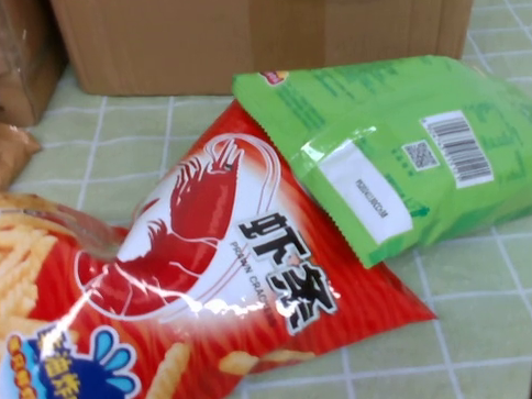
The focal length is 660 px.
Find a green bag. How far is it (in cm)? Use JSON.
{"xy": [418, 150], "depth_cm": 30.3}
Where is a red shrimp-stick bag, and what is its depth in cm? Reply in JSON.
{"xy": [204, 290], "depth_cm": 26.6}
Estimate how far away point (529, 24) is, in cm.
55.8
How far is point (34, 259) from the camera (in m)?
0.262
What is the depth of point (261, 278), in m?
0.277
